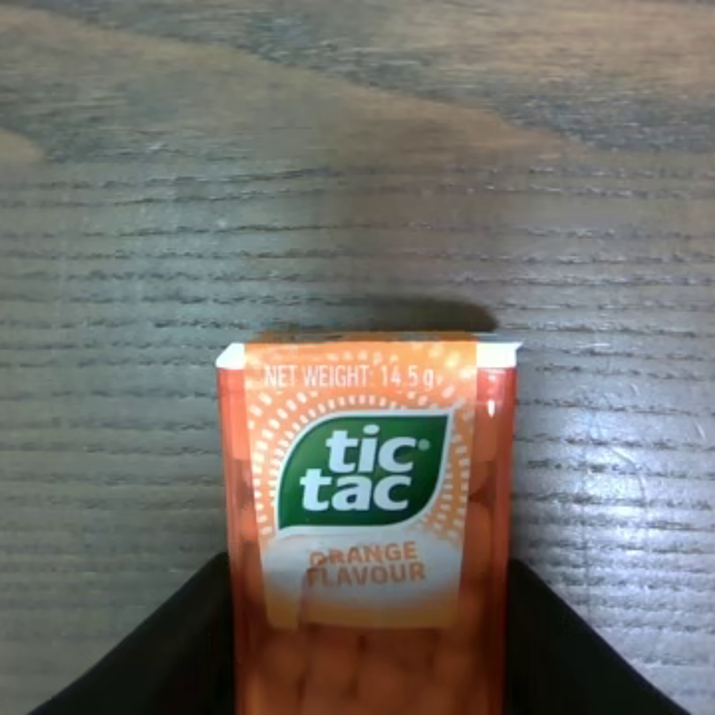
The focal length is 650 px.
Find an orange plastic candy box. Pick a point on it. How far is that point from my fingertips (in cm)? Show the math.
Where the fingertips would meet: at (357, 597), depth: about 9.6 cm
Orange plastic candy box: at (366, 416), depth: about 7.8 cm
Forward = object depth - fingertip depth = 7.8 - 9.6 = -1.8 cm
Right of the fingertips: about 0.1 cm
Down from the fingertips: about -2.9 cm
Distance = sqrt(forward^2 + right^2 + down^2) = sqrt((-1.8)^2 + 0.1^2 + (-2.9)^2) = 3.4 cm
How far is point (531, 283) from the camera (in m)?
0.095
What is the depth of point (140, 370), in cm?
9.9
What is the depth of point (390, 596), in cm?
8.0
